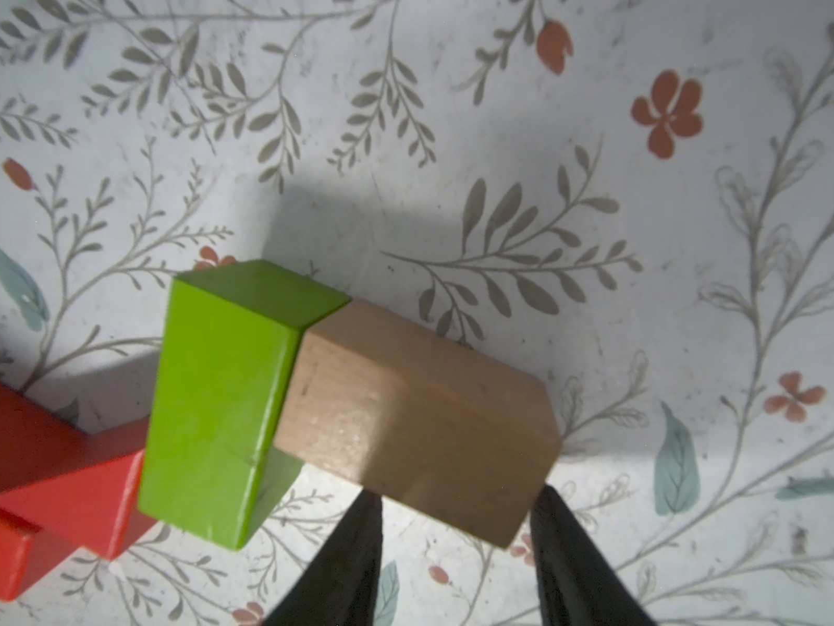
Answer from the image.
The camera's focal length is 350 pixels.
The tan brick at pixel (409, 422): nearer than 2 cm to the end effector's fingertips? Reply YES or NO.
NO
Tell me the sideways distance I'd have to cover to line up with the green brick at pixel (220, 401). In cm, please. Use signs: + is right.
-5.5
